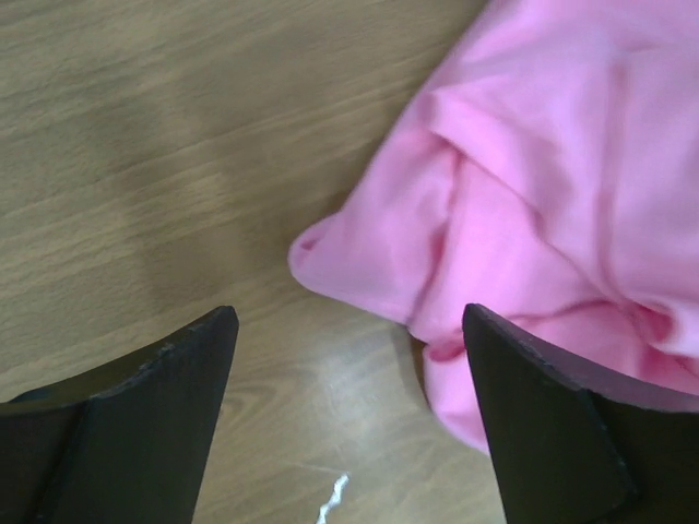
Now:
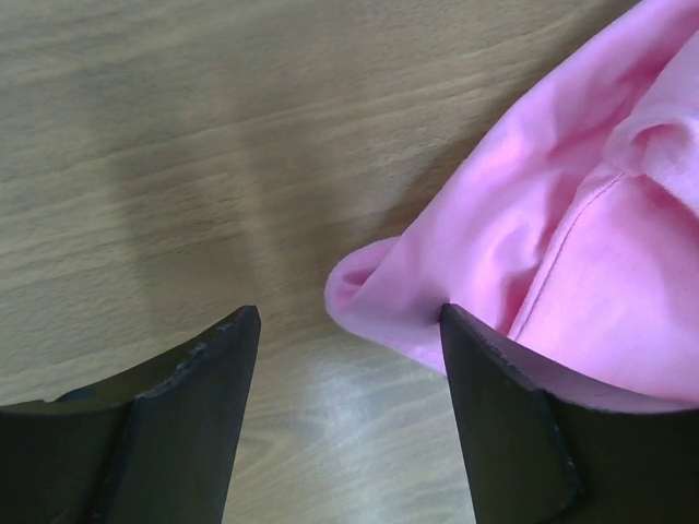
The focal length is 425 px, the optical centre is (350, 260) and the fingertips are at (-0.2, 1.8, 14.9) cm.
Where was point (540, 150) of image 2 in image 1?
[443, 127]
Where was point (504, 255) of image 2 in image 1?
[424, 213]
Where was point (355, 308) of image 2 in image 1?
[315, 271]
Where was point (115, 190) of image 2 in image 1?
[134, 195]
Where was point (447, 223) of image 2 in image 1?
[377, 191]
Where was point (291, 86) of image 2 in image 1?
[263, 102]
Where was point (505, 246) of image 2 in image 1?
[424, 205]
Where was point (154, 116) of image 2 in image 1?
[161, 135]
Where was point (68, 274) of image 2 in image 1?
[102, 263]
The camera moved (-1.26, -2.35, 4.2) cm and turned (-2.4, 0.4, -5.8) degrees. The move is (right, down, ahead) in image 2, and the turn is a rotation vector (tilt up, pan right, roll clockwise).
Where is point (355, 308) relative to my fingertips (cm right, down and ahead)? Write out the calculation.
In image 1: (315, 271)
Lens distortion: small
Without the rotation = (315, 271) rotated by (2.4, -0.4, 5.8) degrees = (312, 249)
Parallax in y = 249 − 308 = -59 px
Pixels from centre = 249 − 260 = -11 px
Depth = (focal length × move down − pixels from centre × move ahead) ÷ parallax = (425 × (-2.35) − (-11) × 4.2) ÷ (-59) = (-998.75 − (-46.2)) ÷ (-59) = -952.55 ÷ (-59) = 16.1 cm
Right of the camera = (x − centre x) × depth ÷ focal length = (355 − 350) × 16.1 ÷ 425 = 0.2 cm
Down from the camera = (y − centre y) × depth ÷ focal length = (308 − 260) × 16.1 ÷ 425 = 1.8 cm
From the fingertips = (right, down, depth) − fingertips = (0.2, 1.8, 16.1) − (-0.2, 1.8, 14.9) = (0.4, 0.0, 1.2) cm
Would closing now pinch that exact spot? maybe
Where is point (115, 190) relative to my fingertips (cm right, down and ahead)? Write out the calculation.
In image 1: (134, 195)
Lens distortion: small
Without the rotation = (134, 195) rotated by (2.4, -0.4, 5.8) degrees = (137, 154)
Parallax in y = 154 − 190 = -36 px
Pixels from centre = 154 − 260 = -106 px
Depth = (focal length × move down − pixels from centre × move ahead) ÷ parallax = (425 × (-2.35) − (-106) × 4.2) ÷ (-36) = (-998.75 − (-445.2)) ÷ (-36) = -553.55 ÷ (-36) = 15.4 cm
Right of the camera = (x − centre x) × depth ÷ focal length = (115 − 350) × 15.4 ÷ 425 = -8.5 cm
Down from the camera = (y − centre y) × depth ÷ focal length = (190 − 260) × 15.4 ÷ 425 = -2.5 cm
From the fingertips = (right, down, depth) − fingertips = (-8.5, -2.5, 15.4) − (-0.2, 1.8, 14.9) = (-8.3, -4.3, 0.5) cm
Would closing now pinch that exact spot? no
